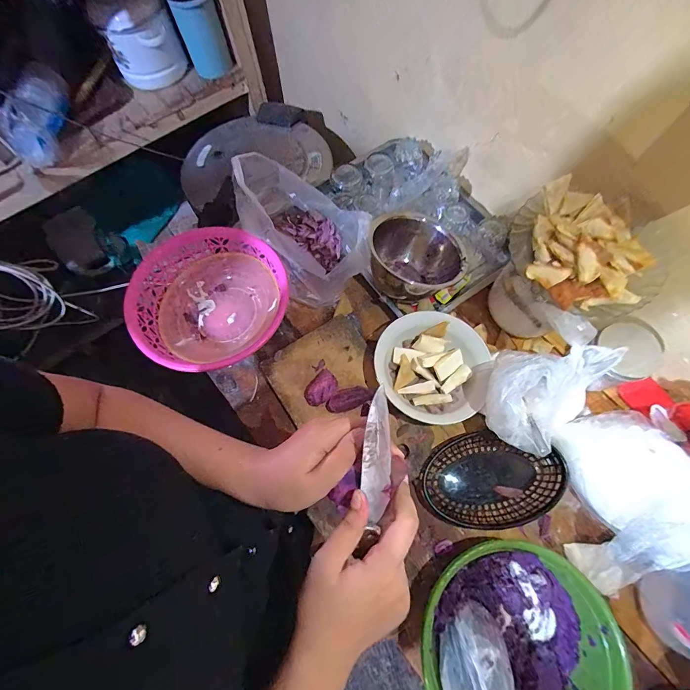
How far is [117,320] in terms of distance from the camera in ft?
3.922

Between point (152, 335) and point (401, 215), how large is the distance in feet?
1.540

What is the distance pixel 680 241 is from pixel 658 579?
445 millimetres

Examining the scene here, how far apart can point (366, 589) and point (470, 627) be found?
11.90 inches

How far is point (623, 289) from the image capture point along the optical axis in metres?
0.414

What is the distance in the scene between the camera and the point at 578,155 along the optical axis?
1.640ft

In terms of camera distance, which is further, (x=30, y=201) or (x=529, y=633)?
(x=30, y=201)

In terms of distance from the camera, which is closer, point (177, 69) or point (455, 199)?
point (455, 199)

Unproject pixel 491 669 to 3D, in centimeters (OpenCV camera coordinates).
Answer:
(17.2, 38.2, 41.6)

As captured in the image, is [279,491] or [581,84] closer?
[279,491]

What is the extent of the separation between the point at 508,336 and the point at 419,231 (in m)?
0.249

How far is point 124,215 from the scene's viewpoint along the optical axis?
1224 millimetres

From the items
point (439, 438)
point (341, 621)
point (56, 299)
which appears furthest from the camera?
point (56, 299)

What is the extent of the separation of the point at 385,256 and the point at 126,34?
0.761 metres

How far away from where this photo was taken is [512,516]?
530 millimetres

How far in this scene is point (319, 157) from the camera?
85.8 centimetres

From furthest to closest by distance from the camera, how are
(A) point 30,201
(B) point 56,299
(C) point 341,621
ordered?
1. (B) point 56,299
2. (A) point 30,201
3. (C) point 341,621

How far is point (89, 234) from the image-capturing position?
1.217m

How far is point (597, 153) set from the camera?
47.9 centimetres

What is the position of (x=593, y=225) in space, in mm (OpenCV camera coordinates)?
(305, -146, 432)

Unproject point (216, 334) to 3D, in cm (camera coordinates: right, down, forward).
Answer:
(-23.1, -1.8, 63.3)

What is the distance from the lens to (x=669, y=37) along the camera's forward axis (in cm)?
37.5

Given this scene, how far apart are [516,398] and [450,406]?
13.5 centimetres
